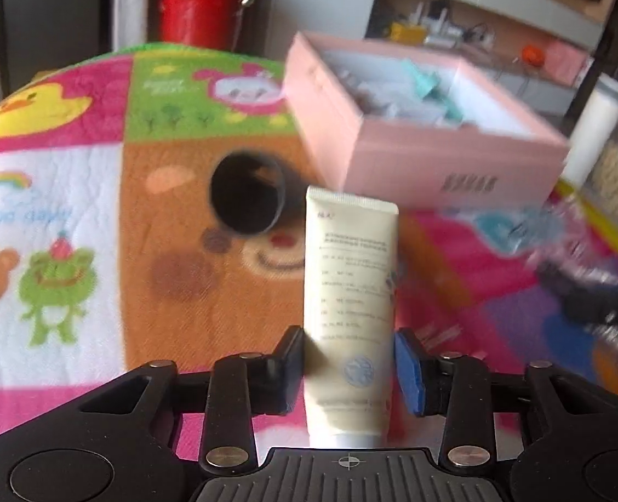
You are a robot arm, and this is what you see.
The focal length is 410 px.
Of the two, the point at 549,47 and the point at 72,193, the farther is the point at 549,47.
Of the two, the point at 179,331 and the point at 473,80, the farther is the point at 473,80.
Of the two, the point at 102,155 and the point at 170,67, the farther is the point at 170,67.
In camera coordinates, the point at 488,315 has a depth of 22.5 centimetres.
